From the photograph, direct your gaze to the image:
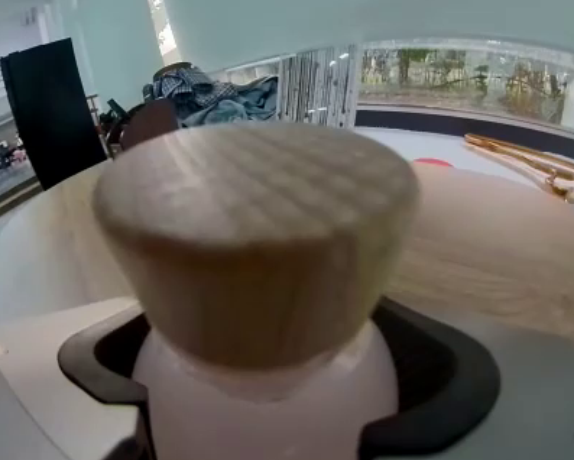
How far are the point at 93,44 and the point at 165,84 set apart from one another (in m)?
1.996

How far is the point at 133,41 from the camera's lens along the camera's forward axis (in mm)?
832

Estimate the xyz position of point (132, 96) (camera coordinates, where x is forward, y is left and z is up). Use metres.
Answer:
(1.174, 1.137, 0.949)

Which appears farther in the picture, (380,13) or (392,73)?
(392,73)

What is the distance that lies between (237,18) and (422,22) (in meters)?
0.576

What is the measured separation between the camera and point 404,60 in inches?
19.81

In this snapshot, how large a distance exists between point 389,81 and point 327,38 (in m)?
0.299

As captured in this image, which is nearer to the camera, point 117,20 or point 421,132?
point 421,132

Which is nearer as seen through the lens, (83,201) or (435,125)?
(83,201)

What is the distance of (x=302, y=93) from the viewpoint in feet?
1.886

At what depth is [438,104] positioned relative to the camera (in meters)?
0.533

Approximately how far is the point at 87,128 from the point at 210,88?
2.959ft

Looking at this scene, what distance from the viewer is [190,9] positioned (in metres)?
0.562

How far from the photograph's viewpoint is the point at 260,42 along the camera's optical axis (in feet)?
1.735

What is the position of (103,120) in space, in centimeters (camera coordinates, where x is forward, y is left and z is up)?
(151.2, 178.2, 99.6)

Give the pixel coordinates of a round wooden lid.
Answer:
(255, 222)

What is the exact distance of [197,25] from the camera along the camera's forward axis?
60.0cm

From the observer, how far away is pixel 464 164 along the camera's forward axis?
356 millimetres
